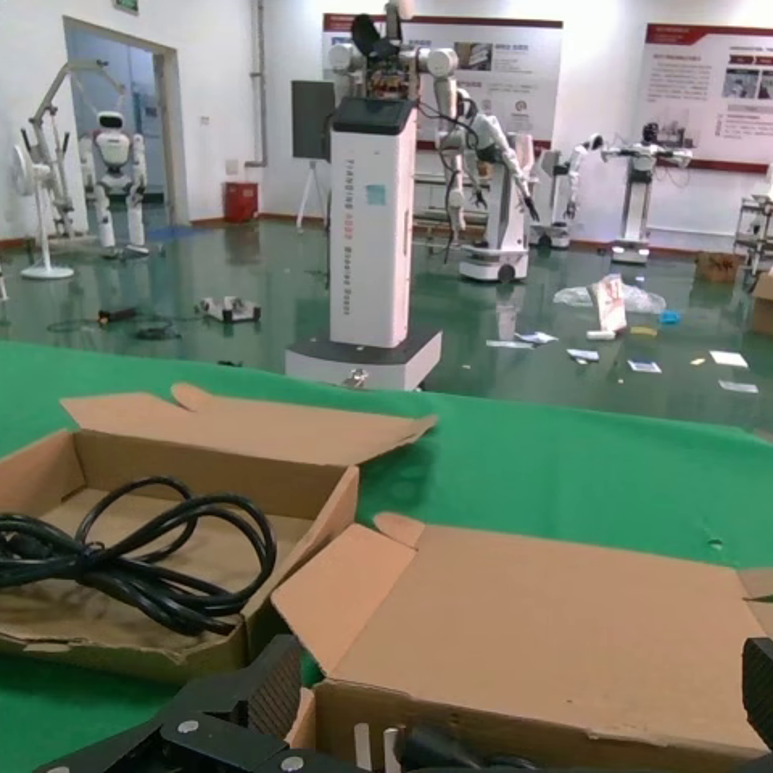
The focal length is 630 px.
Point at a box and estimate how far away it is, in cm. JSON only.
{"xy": [279, 454], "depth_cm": 50.4}
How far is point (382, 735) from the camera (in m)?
0.283
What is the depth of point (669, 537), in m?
0.525
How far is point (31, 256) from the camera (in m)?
5.139
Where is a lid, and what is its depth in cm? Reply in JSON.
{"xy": [253, 427], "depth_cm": 63.3}
